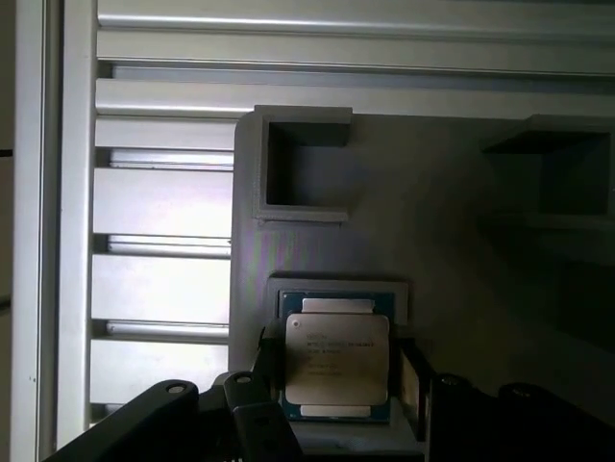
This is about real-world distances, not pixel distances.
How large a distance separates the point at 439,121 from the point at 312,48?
0.065m

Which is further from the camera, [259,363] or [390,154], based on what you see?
[390,154]

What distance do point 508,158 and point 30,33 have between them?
0.725 ft

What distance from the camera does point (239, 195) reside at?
0.166 meters

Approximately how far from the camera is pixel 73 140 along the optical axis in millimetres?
172

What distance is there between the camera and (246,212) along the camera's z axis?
0.543 feet

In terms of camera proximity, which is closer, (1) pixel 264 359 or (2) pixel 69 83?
(1) pixel 264 359

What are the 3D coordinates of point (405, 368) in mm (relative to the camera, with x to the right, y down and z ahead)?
(35, 48, 138)

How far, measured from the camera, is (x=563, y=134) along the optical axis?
132 millimetres

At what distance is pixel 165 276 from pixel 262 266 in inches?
1.84

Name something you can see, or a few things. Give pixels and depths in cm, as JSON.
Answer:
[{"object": "cpu", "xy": [336, 353], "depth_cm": 15.2}, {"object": "grey fixture plate", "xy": [452, 220], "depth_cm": 16.5}]

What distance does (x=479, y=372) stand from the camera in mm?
168

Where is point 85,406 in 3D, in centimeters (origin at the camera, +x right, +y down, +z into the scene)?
(-10.5, 8.0, 17.7)

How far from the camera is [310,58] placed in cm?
17.0

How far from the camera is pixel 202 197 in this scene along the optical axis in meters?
0.172

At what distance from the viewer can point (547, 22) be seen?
0.169m

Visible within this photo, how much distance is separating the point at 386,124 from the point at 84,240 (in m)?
0.147
